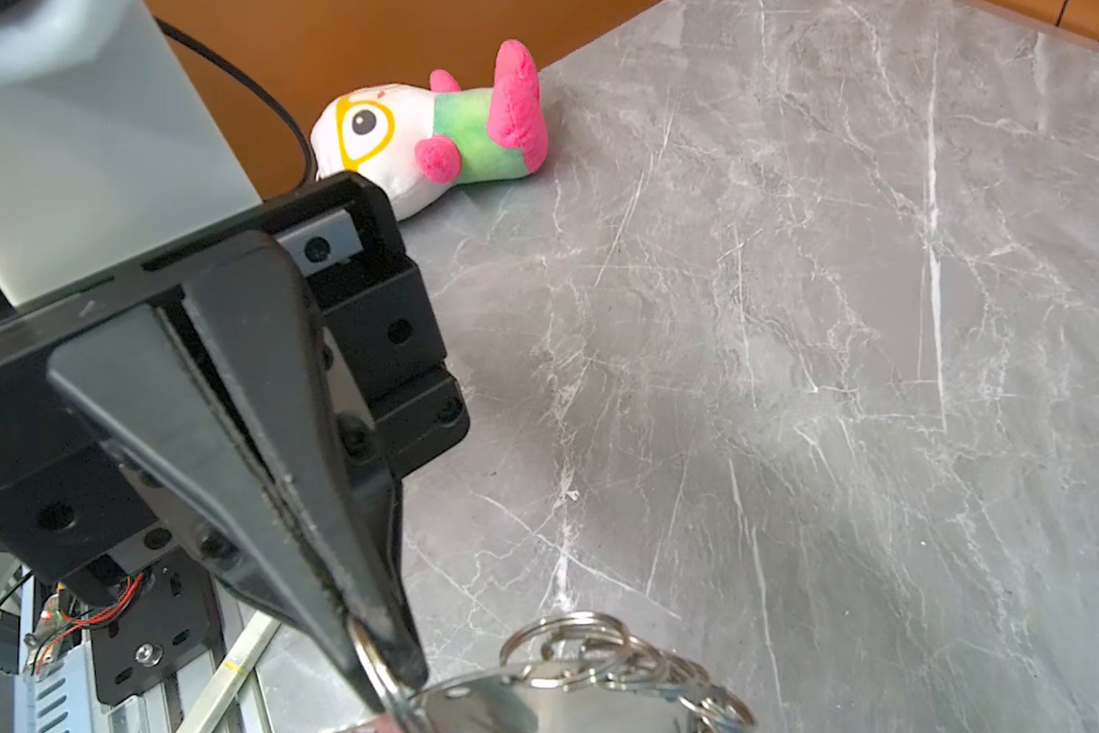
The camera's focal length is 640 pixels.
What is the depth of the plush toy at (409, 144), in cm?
48.5
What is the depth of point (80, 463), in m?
0.13
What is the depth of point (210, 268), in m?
0.12
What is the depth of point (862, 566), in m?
0.32
